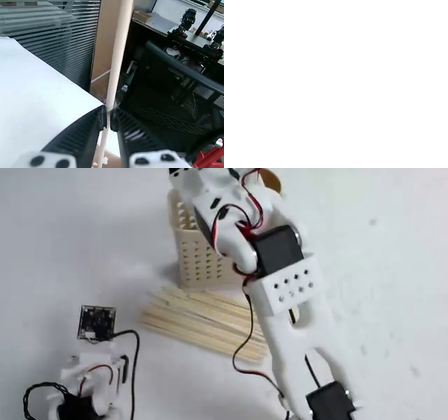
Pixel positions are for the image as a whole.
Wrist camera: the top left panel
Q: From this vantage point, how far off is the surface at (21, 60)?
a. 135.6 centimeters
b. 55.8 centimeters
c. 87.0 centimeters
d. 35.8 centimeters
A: b.
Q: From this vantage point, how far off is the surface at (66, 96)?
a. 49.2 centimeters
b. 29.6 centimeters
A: a.
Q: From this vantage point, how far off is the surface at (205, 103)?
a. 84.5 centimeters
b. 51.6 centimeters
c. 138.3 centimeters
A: b.
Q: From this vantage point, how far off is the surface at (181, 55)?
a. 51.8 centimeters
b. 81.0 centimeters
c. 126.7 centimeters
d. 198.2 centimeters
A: c.
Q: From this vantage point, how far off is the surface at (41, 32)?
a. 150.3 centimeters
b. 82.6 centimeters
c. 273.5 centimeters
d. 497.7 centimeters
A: b.
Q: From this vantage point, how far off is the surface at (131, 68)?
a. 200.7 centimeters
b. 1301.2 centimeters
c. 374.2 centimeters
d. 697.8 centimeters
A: a.
